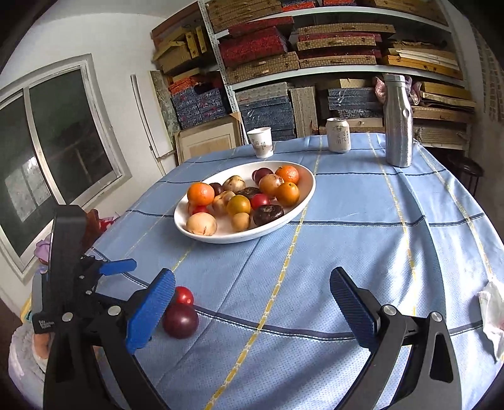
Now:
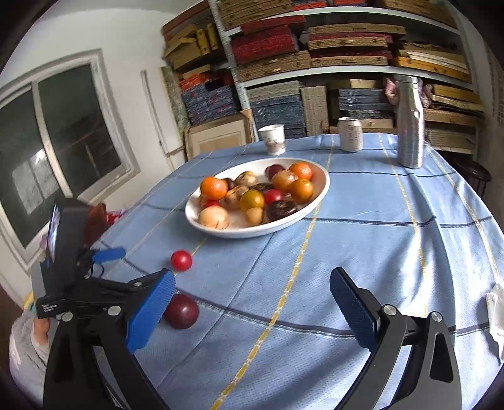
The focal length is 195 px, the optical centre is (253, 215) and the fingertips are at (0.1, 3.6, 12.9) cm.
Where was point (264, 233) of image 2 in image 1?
[251, 238]
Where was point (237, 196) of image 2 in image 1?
[225, 201]
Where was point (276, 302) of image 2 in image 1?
[263, 307]
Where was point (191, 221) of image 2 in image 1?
[180, 227]
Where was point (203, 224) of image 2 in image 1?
[191, 230]
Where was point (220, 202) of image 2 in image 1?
[208, 207]
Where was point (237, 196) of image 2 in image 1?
[224, 201]
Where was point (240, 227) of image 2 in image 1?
[227, 233]
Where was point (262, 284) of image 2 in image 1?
[249, 289]
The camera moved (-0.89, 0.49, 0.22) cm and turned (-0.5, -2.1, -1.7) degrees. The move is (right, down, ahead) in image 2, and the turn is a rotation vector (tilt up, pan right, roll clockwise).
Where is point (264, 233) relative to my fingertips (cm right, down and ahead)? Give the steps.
Same point in image 1: (251, 238)
Lens distortion: small
With the camera's turn undone = (251, 238) rotated by (0.5, 2.1, 1.7) degrees = (257, 236)
Parallax in x = 257 - 264 = -7 px, too small to triangulate
Depth ≈ 25.4 cm
Right of the camera = (x - centre x) × depth / focal length = (264 - 253) × 25.4 / 195 = 1.4 cm
Down from the camera = (y - centre y) × depth / focal length = (233 - 215) × 25.4 / 195 = 2.3 cm
Offset = (right, down, depth) - fingertips = (1.4, 2.3, 25.4) - (0.1, 3.6, 12.9) = (1.3, -1.3, 12.5) cm
Would closing now pinch that exact spot? no
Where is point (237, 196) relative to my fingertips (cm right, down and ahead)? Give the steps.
Same point in image 1: (225, 201)
Lens distortion: small
With the camera's turn undone = (225, 201) rotated by (0.5, 2.1, 1.7) degrees = (233, 199)
Parallax in x = 233 - 237 = -4 px, too small to triangulate
Depth ≈ 32.0 cm
Right of the camera = (x - centre x) × depth / focal length = (237 - 253) × 32.0 / 195 = -2.6 cm
Down from the camera = (y - centre y) × depth / focal length = (196 - 215) × 32.0 / 195 = -3.1 cm
Offset = (right, down, depth) - fingertips = (-2.6, -3.1, 32.0) - (0.1, 3.6, 12.9) = (-2.7, -6.7, 19.1) cm
Would closing now pinch that exact spot? no
